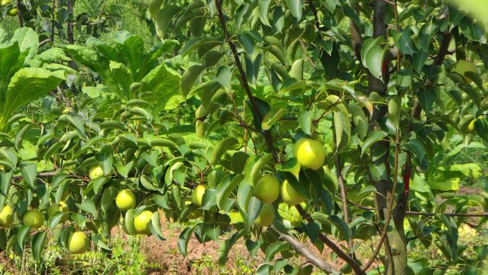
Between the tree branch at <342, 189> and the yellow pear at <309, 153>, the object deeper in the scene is the tree branch.
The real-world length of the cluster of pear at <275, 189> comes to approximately 0.23 meters.
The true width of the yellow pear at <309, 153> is 0.07 meters.
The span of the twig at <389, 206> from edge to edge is 0.01 meters.
